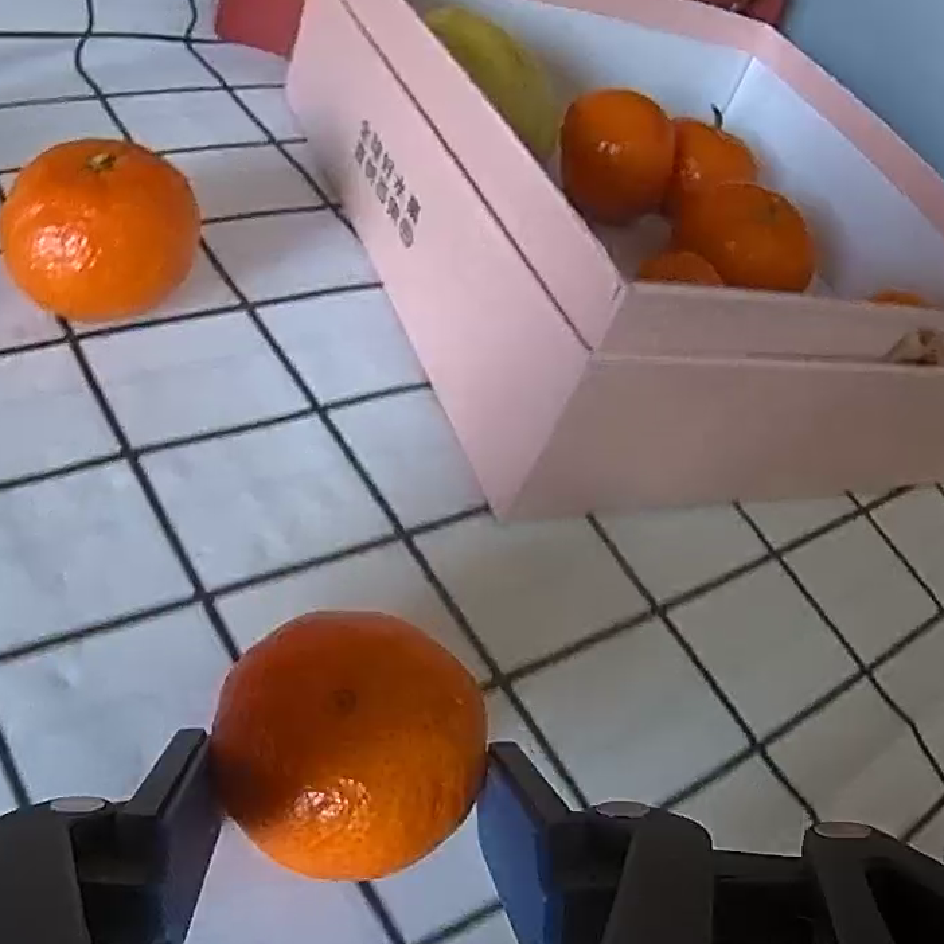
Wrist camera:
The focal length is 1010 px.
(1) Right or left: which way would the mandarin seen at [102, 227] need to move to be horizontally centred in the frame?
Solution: Right
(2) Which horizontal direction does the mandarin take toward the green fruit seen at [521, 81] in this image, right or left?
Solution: Right
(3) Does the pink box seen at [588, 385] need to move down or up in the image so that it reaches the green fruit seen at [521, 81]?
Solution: Up
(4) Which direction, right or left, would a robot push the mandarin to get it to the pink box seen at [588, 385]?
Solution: Right
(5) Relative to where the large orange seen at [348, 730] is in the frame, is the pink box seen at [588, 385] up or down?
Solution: Up
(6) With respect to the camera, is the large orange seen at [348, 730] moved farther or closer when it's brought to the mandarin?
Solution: Farther
